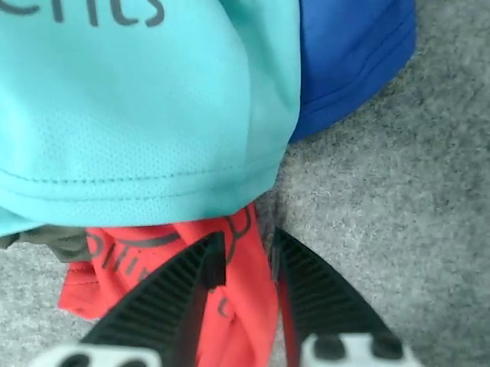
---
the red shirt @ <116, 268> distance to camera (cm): 14.9
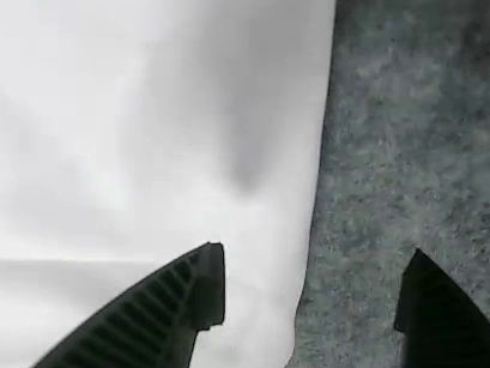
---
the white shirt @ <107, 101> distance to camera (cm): 14.5
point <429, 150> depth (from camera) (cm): 14.9
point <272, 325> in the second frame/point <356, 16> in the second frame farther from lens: point <272, 325> in the second frame
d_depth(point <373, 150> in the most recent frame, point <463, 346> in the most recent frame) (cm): 5.4
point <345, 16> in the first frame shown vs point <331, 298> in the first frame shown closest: point <331, 298> in the first frame shown
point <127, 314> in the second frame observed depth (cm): 10.4
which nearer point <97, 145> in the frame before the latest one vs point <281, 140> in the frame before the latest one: point <97, 145> in the frame before the latest one
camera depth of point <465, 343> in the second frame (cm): 9.7
